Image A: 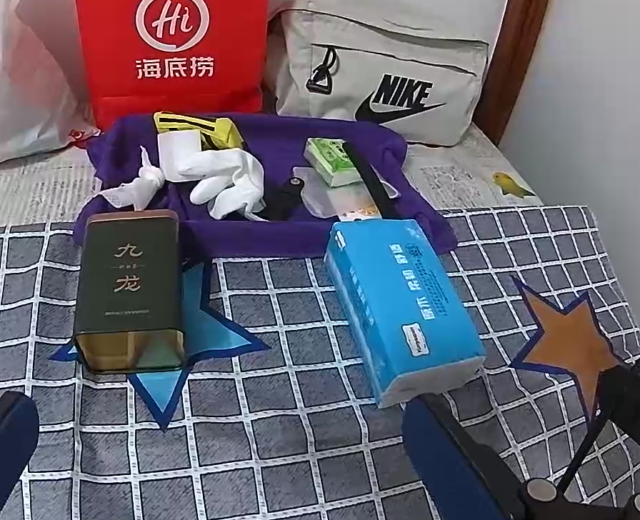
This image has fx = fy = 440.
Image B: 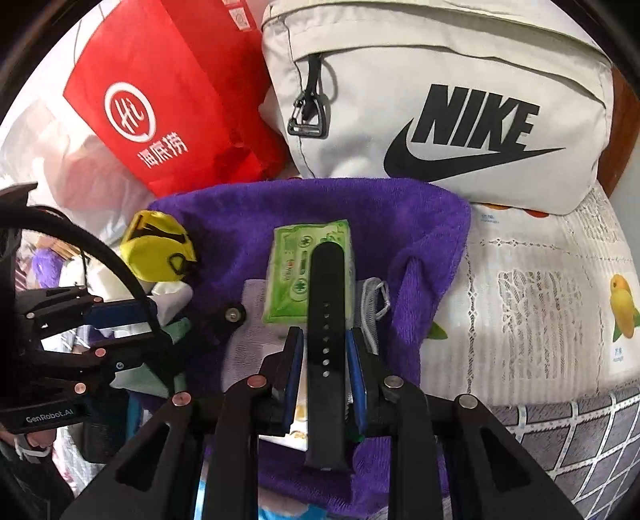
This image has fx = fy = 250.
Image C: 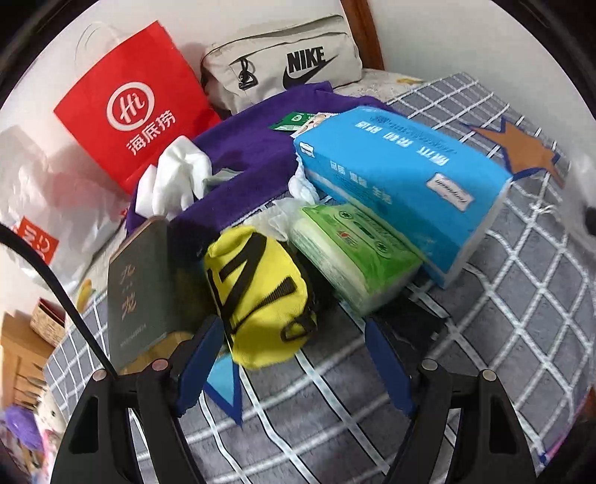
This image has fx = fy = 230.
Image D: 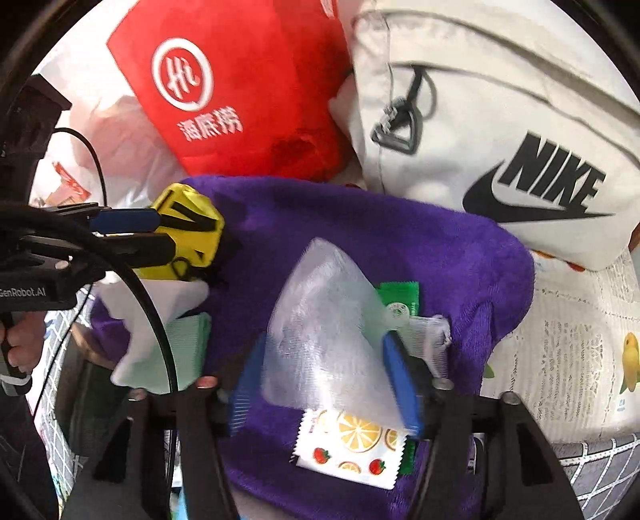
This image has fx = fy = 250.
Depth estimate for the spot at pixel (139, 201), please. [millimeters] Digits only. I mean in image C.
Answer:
201
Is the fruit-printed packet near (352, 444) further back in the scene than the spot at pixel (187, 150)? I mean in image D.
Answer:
no
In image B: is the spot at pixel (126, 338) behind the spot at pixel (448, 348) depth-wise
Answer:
no
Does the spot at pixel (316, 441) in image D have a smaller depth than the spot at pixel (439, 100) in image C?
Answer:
yes
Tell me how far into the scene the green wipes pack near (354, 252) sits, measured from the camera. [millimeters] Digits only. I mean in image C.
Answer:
123
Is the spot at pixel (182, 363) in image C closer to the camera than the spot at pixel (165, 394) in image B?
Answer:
yes
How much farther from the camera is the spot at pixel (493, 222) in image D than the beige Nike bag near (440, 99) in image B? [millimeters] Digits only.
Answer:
29
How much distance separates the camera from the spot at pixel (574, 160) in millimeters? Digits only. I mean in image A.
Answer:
691
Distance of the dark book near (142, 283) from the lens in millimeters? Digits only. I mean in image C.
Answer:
132
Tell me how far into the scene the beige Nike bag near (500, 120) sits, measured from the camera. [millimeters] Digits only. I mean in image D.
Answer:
101
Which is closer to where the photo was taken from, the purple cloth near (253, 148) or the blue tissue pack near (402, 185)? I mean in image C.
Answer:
blue tissue pack
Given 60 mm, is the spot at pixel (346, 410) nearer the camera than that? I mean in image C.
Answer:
no
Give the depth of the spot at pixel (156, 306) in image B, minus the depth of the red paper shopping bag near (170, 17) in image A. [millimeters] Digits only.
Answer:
-289
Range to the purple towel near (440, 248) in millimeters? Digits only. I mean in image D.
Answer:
157
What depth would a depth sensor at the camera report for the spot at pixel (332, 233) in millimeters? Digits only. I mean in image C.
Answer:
131
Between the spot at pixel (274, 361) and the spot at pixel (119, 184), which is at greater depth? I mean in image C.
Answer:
spot at pixel (119, 184)
